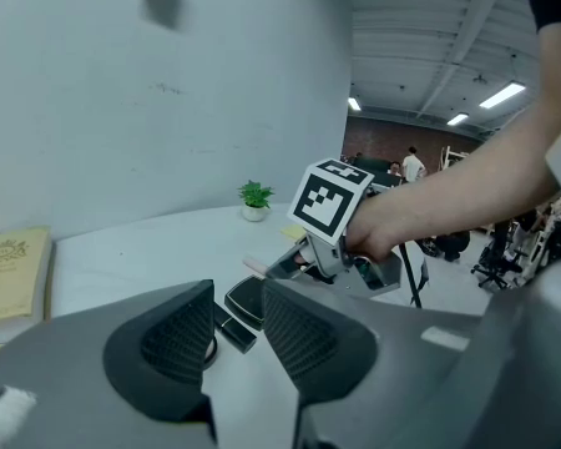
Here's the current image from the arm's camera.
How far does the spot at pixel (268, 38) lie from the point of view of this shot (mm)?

It's about 482 millimeters away.

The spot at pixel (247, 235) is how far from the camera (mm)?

Roughly 429 millimeters.

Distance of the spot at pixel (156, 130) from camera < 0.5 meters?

yep

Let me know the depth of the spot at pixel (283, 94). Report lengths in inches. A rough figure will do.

It's roughly 27 inches from the lens.

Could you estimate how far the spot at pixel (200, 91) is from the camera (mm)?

It's about 371 millimeters away.

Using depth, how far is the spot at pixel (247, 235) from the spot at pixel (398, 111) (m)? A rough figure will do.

They're about 5.40 meters apart.

